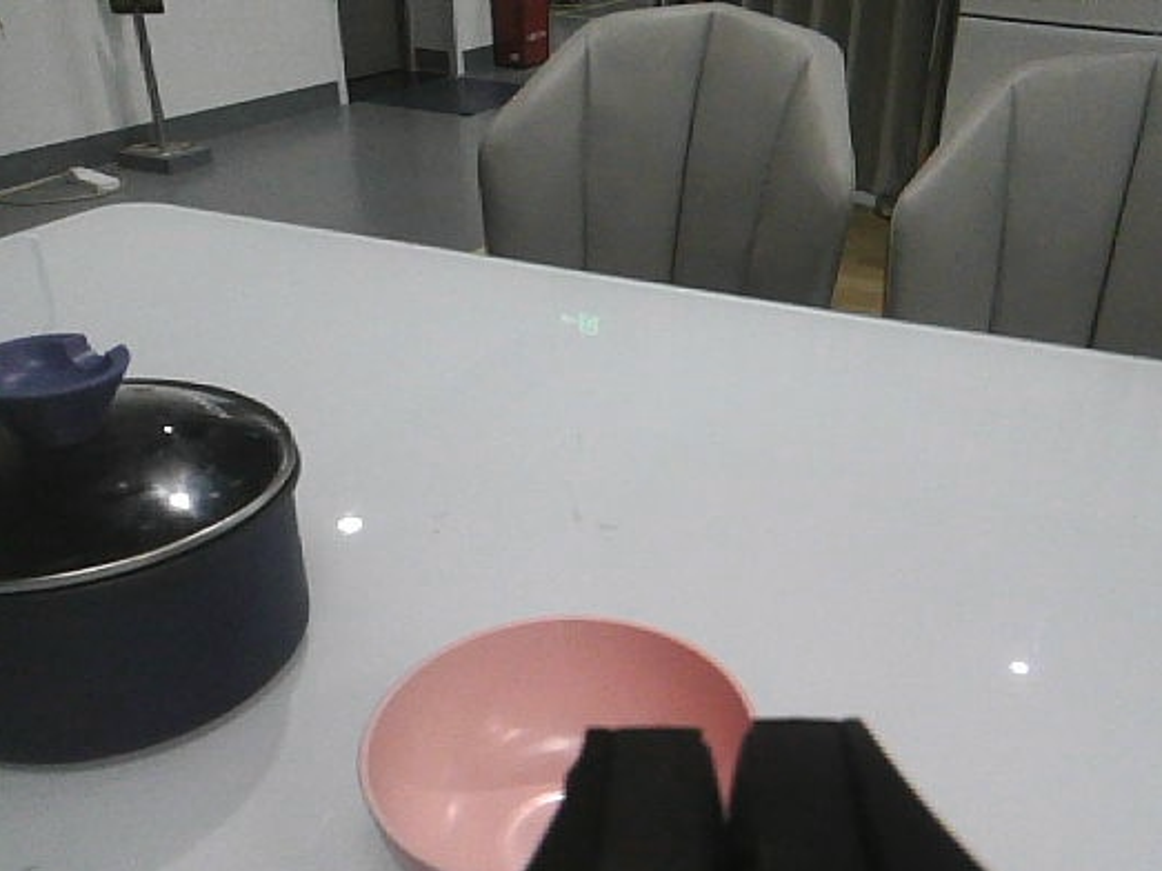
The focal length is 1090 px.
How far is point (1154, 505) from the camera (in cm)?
65.4
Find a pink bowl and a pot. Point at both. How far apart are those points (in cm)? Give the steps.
Pink bowl: at (472, 745), depth ≈ 40.7 cm
Pot: at (152, 576), depth ≈ 39.6 cm
Difference in the image plane ≈ 12.9 cm
Depth difference = 40.7 - 39.6 = 1.1 cm
Total distance = √(difference in the image plane² + depth difference²) = √(12.9² + 1.1²) = 12.9 cm
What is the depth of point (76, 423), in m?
0.42
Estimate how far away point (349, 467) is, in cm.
64.4
